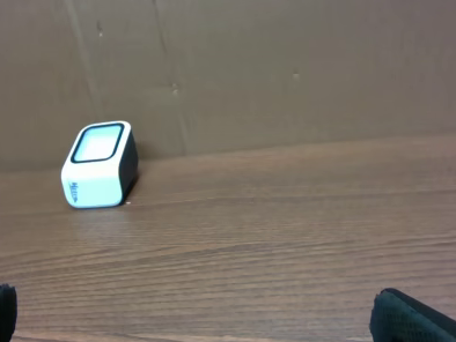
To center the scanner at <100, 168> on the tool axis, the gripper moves 13 cm left and 14 cm down.
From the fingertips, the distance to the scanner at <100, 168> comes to 45 cm.
